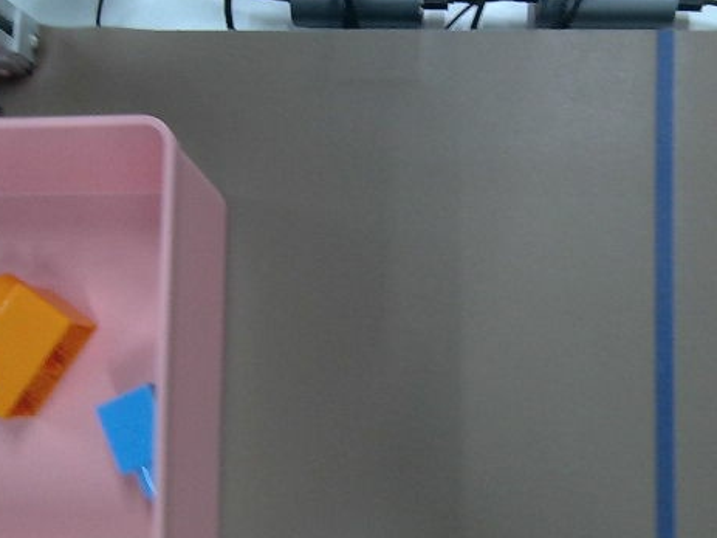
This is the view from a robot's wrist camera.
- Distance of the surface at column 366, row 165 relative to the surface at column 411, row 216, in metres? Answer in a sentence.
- Measured in 3D, the distance from the surface at column 411, row 216 to the surface at column 366, row 165 is 0.040 m.
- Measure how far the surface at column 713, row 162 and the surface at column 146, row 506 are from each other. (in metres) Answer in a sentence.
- Going straight from the surface at column 713, row 162 to the surface at column 146, row 506 covers 0.369 m.
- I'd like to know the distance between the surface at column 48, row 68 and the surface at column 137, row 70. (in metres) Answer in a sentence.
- A string stretched from the surface at column 48, row 68 to the surface at column 137, row 70 would measure 0.054 m.
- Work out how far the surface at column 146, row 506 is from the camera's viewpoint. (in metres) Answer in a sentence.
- In camera coordinates, the surface at column 146, row 506 has a depth of 0.404 m.
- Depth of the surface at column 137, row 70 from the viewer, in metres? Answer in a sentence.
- The surface at column 137, row 70 lies at roughly 0.441 m from the camera.
